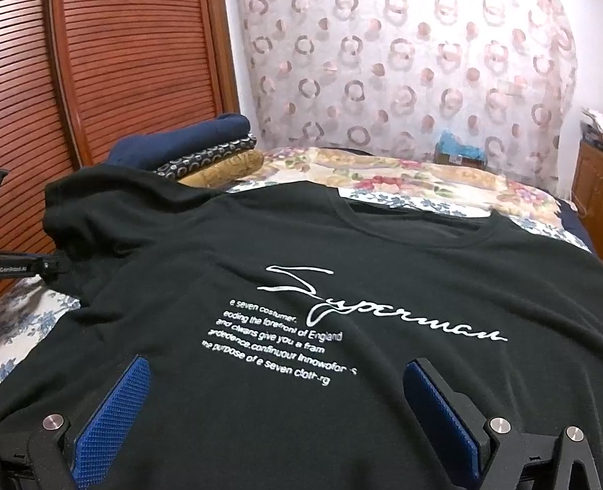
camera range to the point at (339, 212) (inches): 13.8
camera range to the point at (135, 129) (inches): 34.3
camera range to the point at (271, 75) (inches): 78.3
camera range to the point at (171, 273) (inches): 10.4
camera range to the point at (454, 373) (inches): 6.7
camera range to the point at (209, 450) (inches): 5.3
